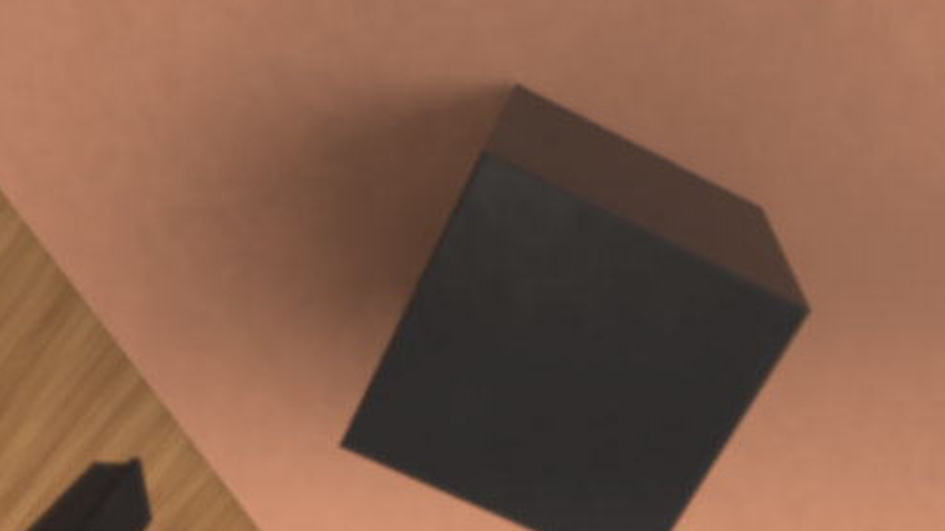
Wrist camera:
The block is the target. How far do I shift sideways and vertically to align, in cm? Answer: 0.4cm to the left and 1.0cm up
Check: point (252, 159) lies to the left of the end effector? Answer: yes
Looking down the gripper's axis, how far ahead of the tips is the block, in cm? Answer: 2.2cm
Going 4cm along the direction the fingers point: short of point (252, 159) still? Answer: yes
To center the gripper's aim on point (252, 159), which vertical direction in the camera picture? Answer: up
